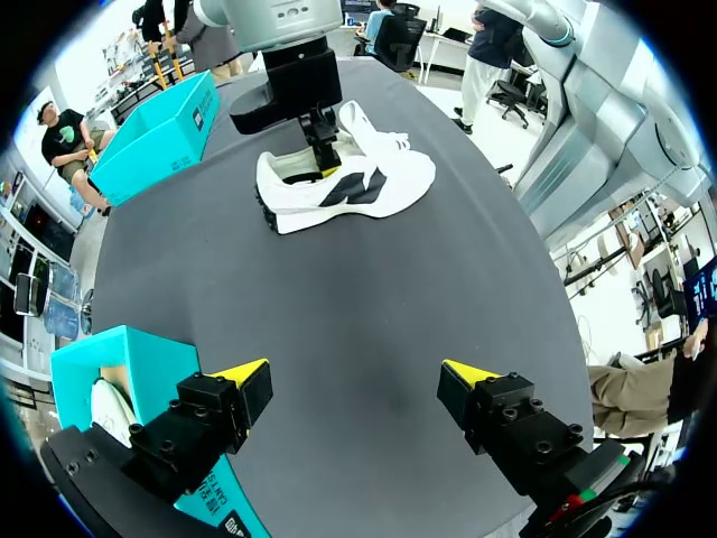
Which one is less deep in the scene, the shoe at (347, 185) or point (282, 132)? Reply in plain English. Checking the shoe at (347, 185) against point (282, 132), the one with less depth is the shoe at (347, 185).
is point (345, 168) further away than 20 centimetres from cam Yes
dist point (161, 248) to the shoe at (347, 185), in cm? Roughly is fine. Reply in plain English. A string stretched from point (161, 248) to the shoe at (347, 185) would measure 35 centimetres.
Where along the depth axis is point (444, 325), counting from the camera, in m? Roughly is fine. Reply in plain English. Point (444, 325) appears at a camera distance of 0.31 metres.
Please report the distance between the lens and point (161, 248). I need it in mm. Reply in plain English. In camera coordinates, point (161, 248) has a depth of 323 millimetres.
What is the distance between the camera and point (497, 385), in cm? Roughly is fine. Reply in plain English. The depth of point (497, 385) is 7 centimetres.
